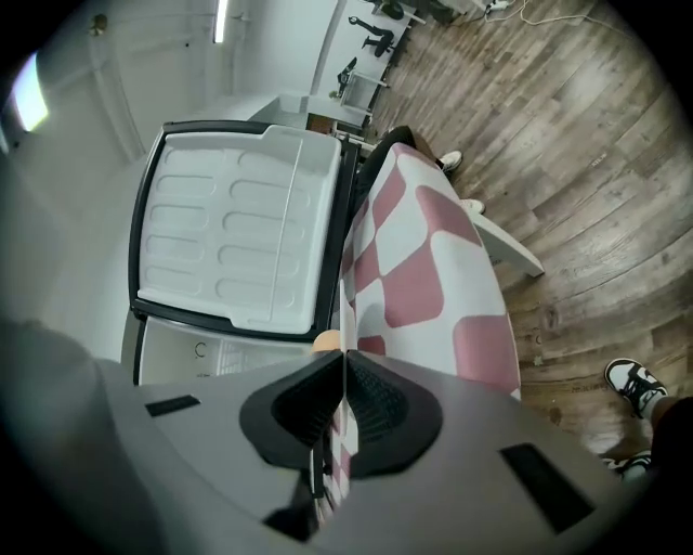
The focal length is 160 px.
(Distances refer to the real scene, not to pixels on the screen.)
A straight line from pixel (x=493, y=297) to pixel (x=309, y=199) would be 30.3 cm long.
The depth of pixel (x=493, y=297) is 11.3 cm.
The distance separating pixel (x=401, y=255) and pixel (x=396, y=279) is roughly 2.6 cm.
Looking at pixel (x=289, y=281) and pixel (x=401, y=255), the camera sits closer to pixel (x=401, y=255).
Of pixel (x=271, y=357) and pixel (x=396, y=279), the one with the larger depth is pixel (x=271, y=357).
Measured from the camera, pixel (x=309, y=199) is 28.3 cm away.
Pixel (x=426, y=176) sits 16.8 cm from the camera.
